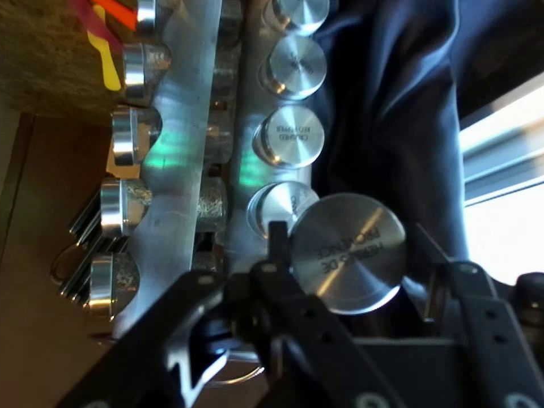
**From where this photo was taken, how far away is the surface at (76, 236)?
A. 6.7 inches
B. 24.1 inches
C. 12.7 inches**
B.

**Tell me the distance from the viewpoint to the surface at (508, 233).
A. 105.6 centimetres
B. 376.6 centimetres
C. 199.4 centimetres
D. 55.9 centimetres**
D.

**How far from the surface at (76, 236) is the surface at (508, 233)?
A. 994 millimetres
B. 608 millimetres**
B.

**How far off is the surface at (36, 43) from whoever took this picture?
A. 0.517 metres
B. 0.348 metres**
A.

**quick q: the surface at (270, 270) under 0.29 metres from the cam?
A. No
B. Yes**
B.

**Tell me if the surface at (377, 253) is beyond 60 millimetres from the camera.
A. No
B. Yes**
B.

